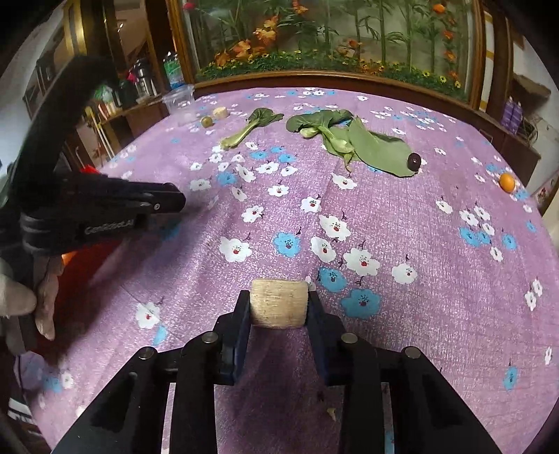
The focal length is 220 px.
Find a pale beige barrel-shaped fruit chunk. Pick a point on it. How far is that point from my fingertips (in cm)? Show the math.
Where the fingertips would meet: pixel (277, 300), depth ~ 12.9 cm
Pale beige barrel-shaped fruit chunk: pixel (278, 303), depth ~ 10.7 cm
Forward = object depth - fingertip depth = 10.7 - 12.9 = -2.2 cm
Right of the fingertips ~ 0.0 cm
Down from the fingertips ~ -0.4 cm
Straight-line distance = sqrt(forward**2 + right**2 + down**2) = sqrt((-2.2)**2 + 0.0**2 + (-0.4)**2) = 2.2 cm
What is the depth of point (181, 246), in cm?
17.6
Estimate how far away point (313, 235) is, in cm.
16.6
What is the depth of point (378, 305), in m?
0.126
